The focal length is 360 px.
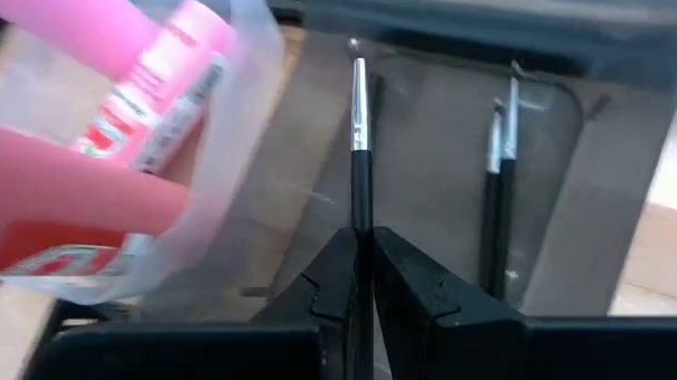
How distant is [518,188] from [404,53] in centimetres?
10.0

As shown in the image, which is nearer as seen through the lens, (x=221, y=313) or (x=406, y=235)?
(x=406, y=235)

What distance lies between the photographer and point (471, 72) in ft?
0.652

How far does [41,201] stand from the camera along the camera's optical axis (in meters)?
0.115

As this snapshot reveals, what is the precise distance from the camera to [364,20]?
21.5 centimetres

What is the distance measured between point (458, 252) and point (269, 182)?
11.7cm

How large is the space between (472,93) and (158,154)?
0.611 ft

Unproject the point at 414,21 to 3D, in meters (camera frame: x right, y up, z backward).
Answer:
(0.041, 0.091, -0.196)

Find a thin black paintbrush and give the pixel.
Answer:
(360,143)

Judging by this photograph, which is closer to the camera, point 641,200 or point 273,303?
point 273,303

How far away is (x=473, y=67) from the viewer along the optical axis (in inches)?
7.83

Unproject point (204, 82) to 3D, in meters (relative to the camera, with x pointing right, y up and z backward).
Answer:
(-0.081, 0.065, -0.218)

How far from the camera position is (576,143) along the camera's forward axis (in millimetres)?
174

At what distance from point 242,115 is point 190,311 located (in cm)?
12.4

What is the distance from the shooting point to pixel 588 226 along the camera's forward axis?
0.164 meters

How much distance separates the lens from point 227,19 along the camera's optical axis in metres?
0.222

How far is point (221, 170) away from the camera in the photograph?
19.4cm

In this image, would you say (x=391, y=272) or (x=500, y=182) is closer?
(x=391, y=272)
